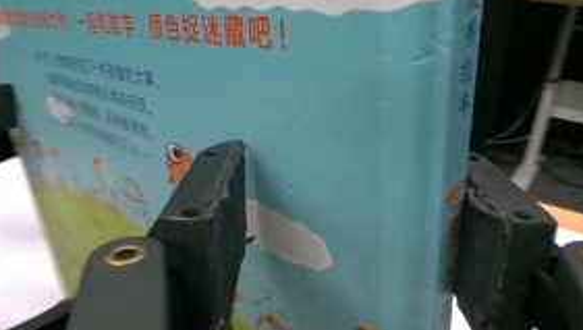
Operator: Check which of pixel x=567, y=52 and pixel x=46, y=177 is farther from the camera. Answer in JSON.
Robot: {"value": "pixel x=567, y=52"}
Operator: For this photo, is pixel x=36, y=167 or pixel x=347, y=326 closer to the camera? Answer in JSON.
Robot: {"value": "pixel x=347, y=326"}
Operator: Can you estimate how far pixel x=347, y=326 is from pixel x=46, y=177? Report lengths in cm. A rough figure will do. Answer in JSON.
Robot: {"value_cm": 21}
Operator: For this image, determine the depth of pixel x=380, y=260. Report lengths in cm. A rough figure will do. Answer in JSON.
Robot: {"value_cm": 8}
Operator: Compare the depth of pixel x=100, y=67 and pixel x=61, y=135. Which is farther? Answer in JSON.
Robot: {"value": "pixel x=61, y=135"}
